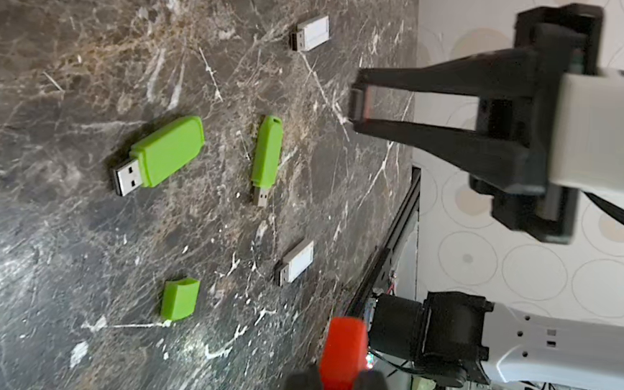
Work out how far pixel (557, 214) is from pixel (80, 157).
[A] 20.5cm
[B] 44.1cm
A
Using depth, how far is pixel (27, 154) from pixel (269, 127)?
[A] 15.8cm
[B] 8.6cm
A
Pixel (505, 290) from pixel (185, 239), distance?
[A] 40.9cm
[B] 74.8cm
B
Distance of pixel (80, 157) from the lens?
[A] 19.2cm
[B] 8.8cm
A
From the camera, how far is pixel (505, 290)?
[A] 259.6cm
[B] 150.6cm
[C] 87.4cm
C
